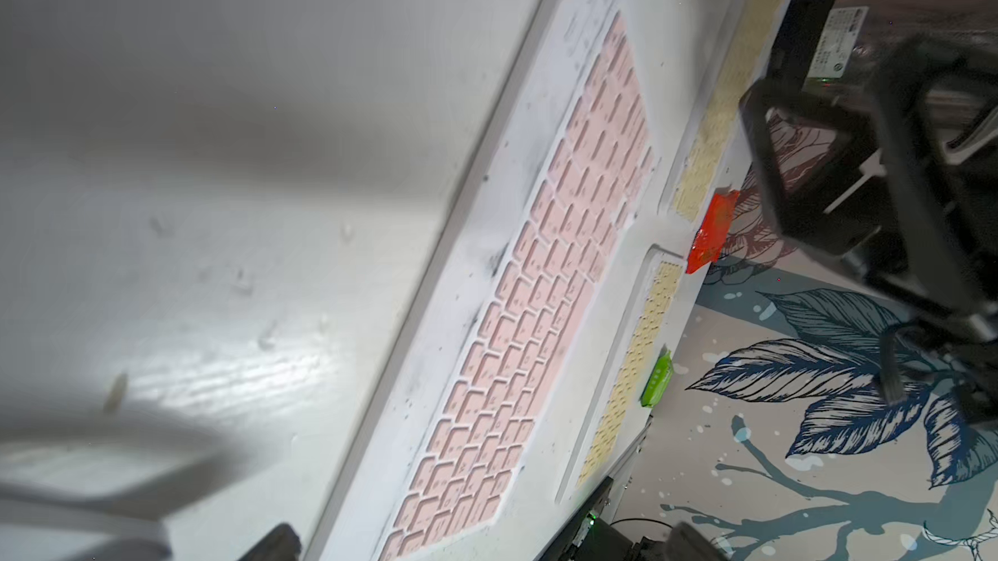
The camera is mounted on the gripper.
### gripper to the back pink keypad at pixel x=514, y=354: go left or go right?
From what I can see, right.

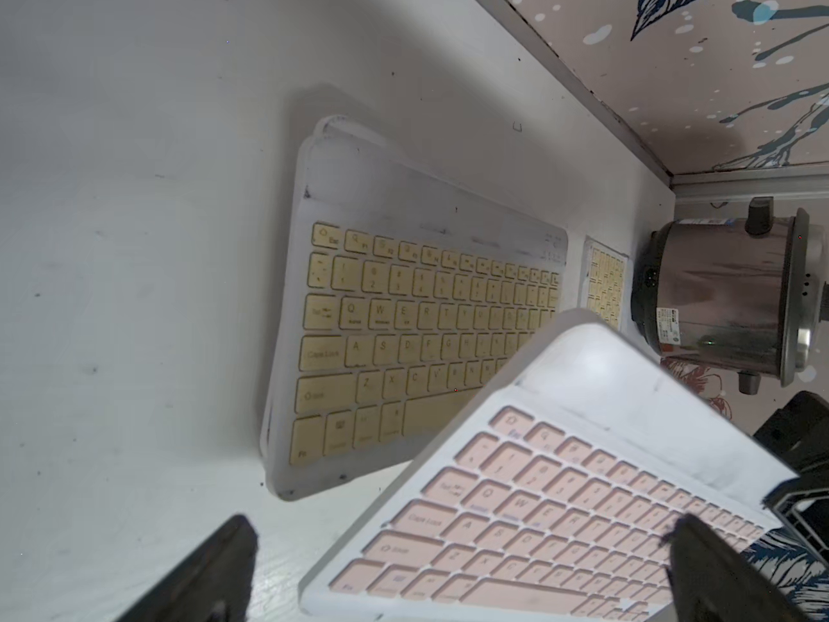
### gripper to the back pink keypad at pixel x=537, y=523: go left or go right?
From what I can see, right.

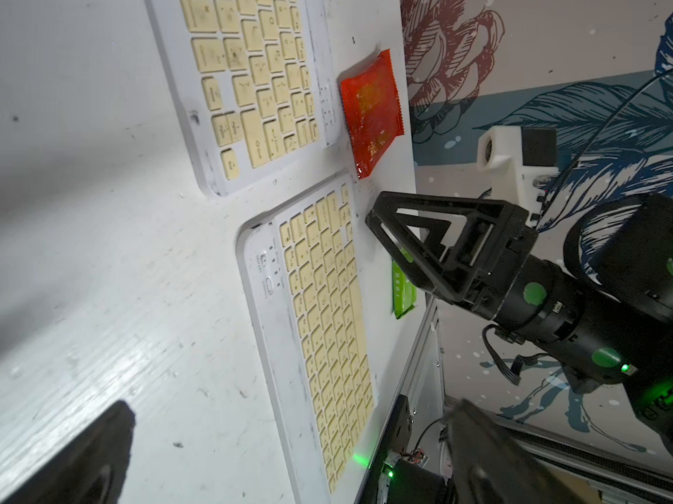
### gripper to the yellow keyboard at pixel x=315, y=235: go left or go right?
From what I can see, right.

